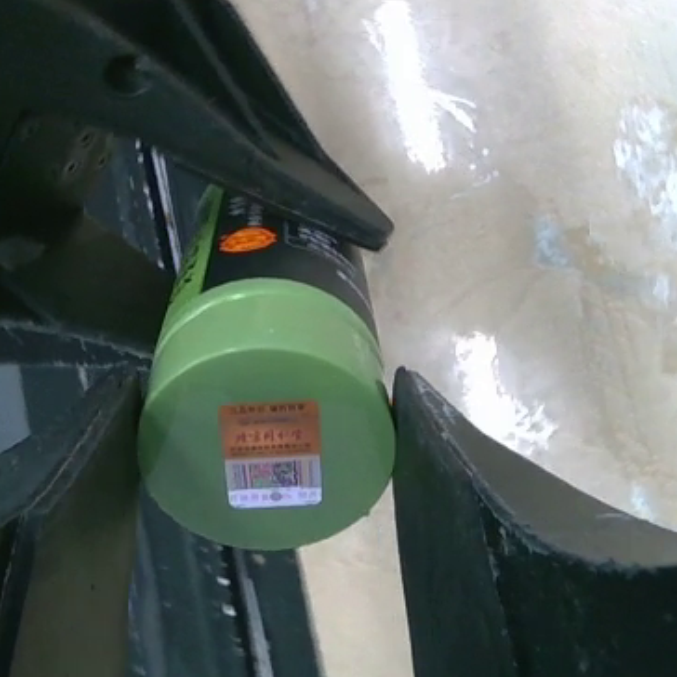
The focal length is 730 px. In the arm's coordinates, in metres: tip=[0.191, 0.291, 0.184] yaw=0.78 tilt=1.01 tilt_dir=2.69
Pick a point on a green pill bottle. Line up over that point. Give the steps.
Green pill bottle: pixel (268, 426)
Where the gripper would land: (270, 385)
Offset right in the picture ~ 0.009 m
Offset up in the picture ~ -0.006 m
Picture right, in the arm's axes = (cos(yaw), sin(yaw)) = (cos(0.78), sin(0.78)) = (0.711, 0.703)
Picture up, in the arm's axes = (-sin(yaw), cos(yaw)) = (-0.703, 0.711)
Move = offset right * picture right + offset up * picture up = 0.009 * (0.711, 0.703) + (-0.006) * (-0.703, 0.711) = (0.011, 0.002) m
New position = tip + move = (0.191, 0.291) + (0.011, 0.002) = (0.202, 0.293) m
Length of the move = sqrt(0.011**2 + 0.002**2) = 0.011 m
Lined up to begin with (within 0.02 m)? 0.011 < 0.02, so yes
